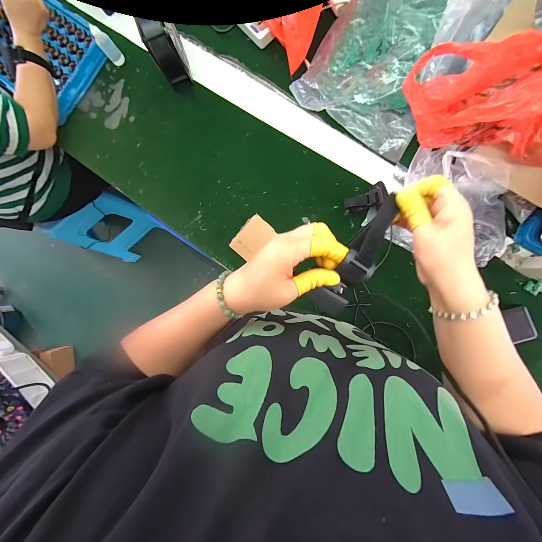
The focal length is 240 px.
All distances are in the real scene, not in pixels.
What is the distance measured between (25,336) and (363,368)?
2.23 m

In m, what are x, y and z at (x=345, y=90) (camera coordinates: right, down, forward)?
(0.179, -0.433, 0.586)

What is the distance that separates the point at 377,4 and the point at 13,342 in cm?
194.4

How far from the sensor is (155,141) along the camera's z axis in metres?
0.67

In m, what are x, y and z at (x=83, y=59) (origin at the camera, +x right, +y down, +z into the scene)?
(-0.519, -0.584, 0.674)

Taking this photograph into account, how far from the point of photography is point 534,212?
0.49 metres

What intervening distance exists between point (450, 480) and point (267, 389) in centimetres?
13.5

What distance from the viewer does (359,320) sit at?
56.5 centimetres

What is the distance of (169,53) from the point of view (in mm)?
554

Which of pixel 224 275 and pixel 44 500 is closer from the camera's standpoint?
pixel 44 500

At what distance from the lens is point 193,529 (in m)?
0.12

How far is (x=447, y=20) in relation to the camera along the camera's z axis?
0.48 m

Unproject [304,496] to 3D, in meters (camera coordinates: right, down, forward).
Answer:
(0.020, 0.135, 0.146)

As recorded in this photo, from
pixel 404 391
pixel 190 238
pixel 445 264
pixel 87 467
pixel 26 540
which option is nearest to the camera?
pixel 26 540

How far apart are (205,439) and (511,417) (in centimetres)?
30.3

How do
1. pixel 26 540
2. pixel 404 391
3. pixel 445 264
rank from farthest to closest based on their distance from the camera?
pixel 445 264
pixel 404 391
pixel 26 540

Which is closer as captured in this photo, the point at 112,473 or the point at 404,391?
the point at 112,473

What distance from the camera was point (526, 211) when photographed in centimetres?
49.8

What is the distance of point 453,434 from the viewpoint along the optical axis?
18.6 cm

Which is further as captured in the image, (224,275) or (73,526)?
(224,275)

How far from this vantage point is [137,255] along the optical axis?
1.43m

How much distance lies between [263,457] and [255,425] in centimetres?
1.9

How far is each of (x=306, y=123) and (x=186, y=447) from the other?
0.69m
